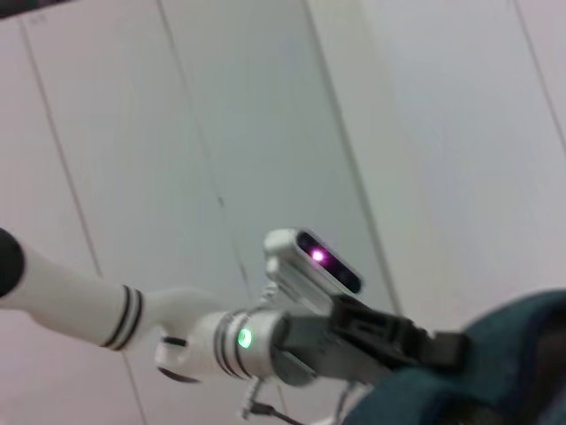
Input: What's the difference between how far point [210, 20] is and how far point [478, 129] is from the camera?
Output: approximately 0.70 m
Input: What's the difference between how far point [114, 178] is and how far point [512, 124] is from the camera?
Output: approximately 0.74 m
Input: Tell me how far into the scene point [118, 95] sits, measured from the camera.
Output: approximately 1.43 m
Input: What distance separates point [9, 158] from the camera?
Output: approximately 1.39 m
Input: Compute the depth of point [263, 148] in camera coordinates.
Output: approximately 1.44 m
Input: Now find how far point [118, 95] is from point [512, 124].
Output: approximately 1.07 m
